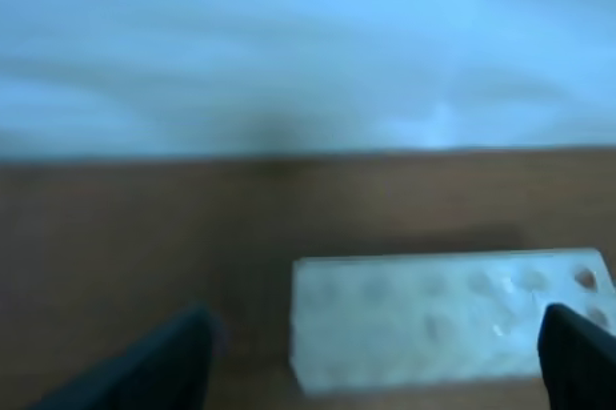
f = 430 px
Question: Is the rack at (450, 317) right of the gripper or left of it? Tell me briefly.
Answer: The side of the gripper that the rack at (450, 317) is on is the right.

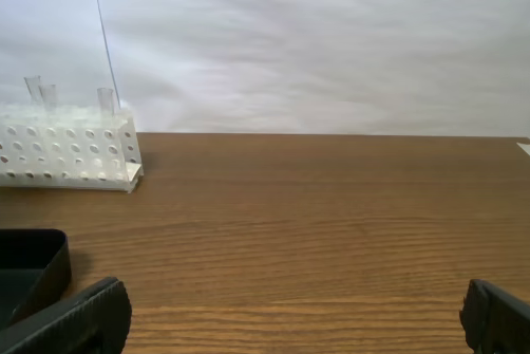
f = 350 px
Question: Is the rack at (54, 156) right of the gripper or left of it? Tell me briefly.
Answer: The side of the gripper that the rack at (54, 156) is on is the left.

